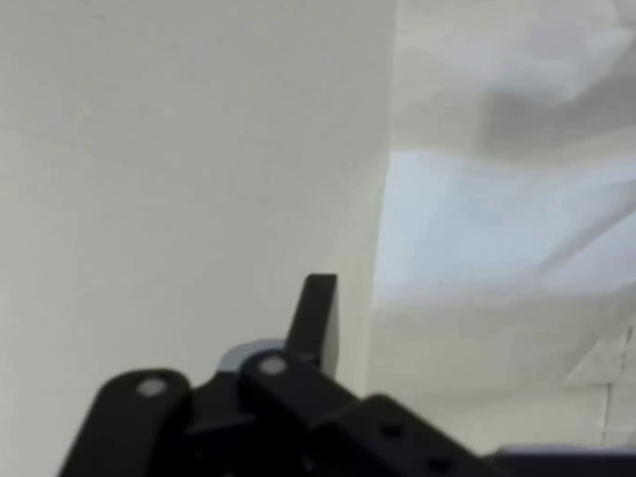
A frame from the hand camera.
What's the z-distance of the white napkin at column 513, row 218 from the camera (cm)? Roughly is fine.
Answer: 21 centimetres.
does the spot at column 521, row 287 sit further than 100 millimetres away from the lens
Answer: Yes.
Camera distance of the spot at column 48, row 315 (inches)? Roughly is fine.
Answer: 9 inches.
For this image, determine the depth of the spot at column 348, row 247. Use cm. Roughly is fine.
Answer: 22 centimetres.
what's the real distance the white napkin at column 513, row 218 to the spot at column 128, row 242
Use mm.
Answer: 124 millimetres.
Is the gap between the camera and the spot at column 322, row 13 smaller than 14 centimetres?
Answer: No.
